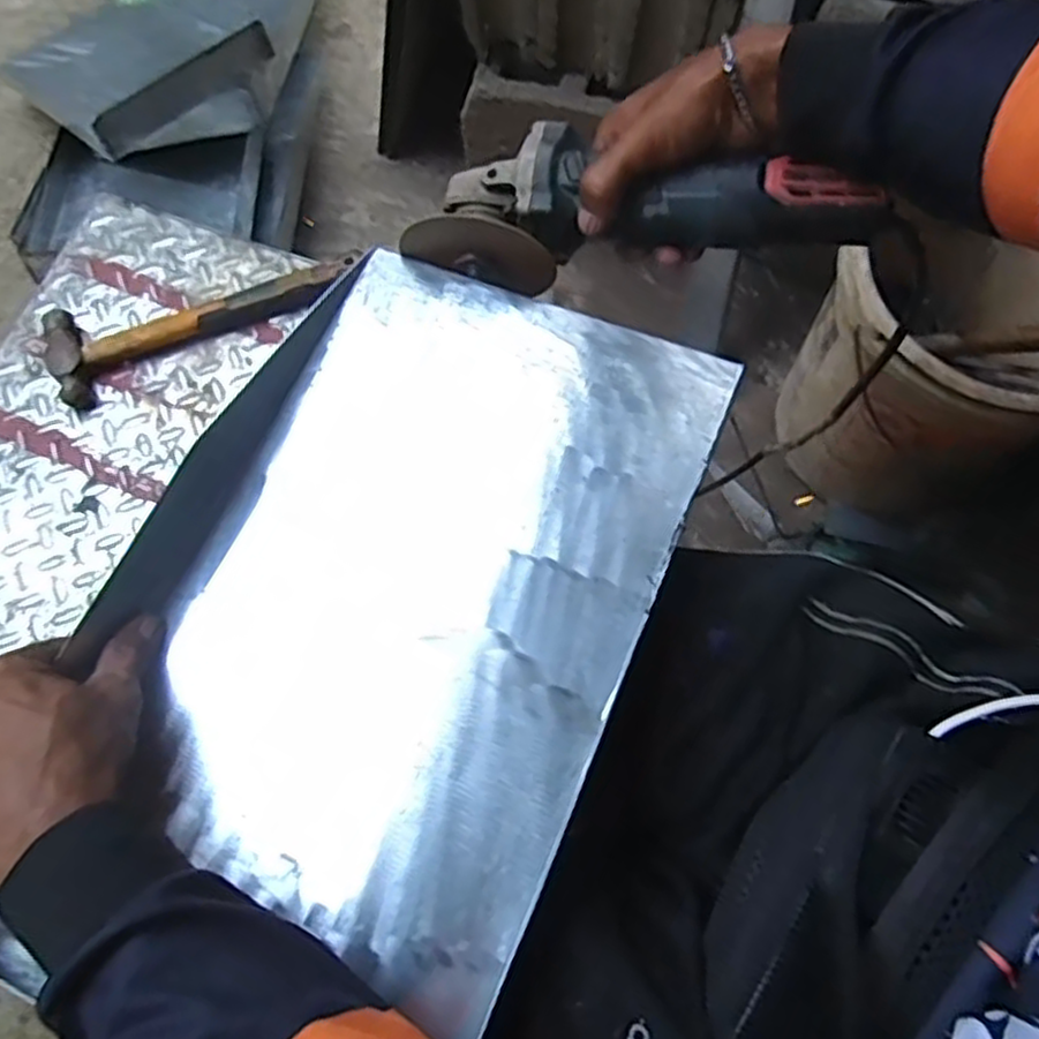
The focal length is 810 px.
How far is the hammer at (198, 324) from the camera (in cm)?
78.2
